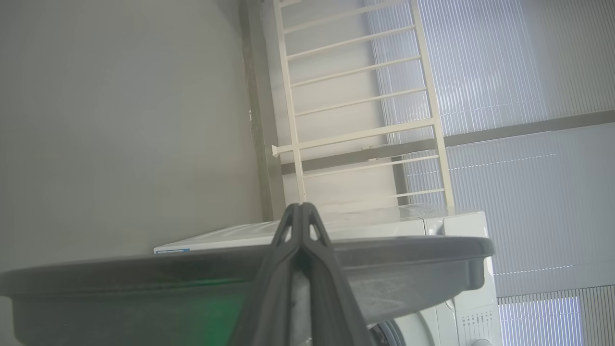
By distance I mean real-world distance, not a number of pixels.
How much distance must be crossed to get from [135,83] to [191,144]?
0.248 metres

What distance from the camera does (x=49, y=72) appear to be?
0.441 meters

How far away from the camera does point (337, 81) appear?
1.310 m

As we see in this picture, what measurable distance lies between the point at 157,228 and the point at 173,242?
0.194 feet

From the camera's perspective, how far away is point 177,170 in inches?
28.98

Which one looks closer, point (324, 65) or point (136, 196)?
point (136, 196)

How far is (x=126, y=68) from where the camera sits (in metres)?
0.620

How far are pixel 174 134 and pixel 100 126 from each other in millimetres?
227

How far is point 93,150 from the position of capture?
0.505 meters

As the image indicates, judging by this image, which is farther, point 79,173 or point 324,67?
point 324,67

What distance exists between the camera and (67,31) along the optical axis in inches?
19.04

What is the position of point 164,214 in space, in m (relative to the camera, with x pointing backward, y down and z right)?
(-0.660, 0.130, -0.406)

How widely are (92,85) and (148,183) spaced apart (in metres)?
0.268

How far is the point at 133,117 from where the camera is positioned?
615 millimetres

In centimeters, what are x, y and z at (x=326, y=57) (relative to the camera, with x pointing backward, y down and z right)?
(-133.0, -63.8, 11.2)

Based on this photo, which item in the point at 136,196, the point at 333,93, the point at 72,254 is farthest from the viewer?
the point at 333,93

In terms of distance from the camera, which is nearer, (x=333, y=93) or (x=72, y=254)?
(x=72, y=254)

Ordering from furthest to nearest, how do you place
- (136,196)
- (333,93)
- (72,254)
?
1. (333,93)
2. (136,196)
3. (72,254)

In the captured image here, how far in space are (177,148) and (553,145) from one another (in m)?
1.618

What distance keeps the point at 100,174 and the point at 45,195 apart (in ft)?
0.367

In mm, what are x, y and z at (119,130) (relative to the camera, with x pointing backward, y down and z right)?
(-571, -97, -470)

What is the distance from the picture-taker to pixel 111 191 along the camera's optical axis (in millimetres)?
528

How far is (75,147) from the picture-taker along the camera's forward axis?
0.470m
